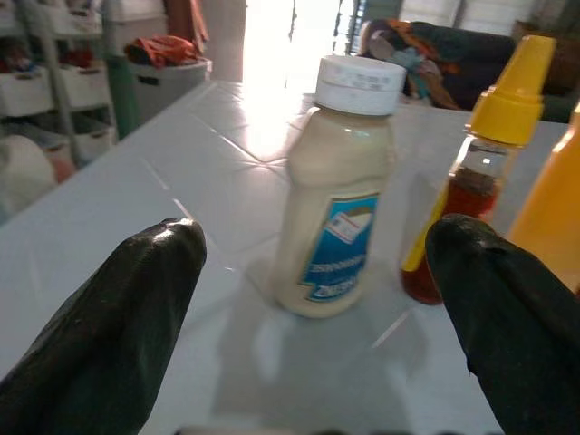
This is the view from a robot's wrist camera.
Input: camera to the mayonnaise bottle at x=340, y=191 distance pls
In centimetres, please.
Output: 17.1 cm
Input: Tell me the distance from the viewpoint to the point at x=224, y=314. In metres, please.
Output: 0.221 m
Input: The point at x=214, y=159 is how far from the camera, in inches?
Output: 16.3 in
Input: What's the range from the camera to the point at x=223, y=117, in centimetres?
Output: 54.9 cm
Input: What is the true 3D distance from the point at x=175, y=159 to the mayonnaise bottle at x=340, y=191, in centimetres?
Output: 28.3 cm
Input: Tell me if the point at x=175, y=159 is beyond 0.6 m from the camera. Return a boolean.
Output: false
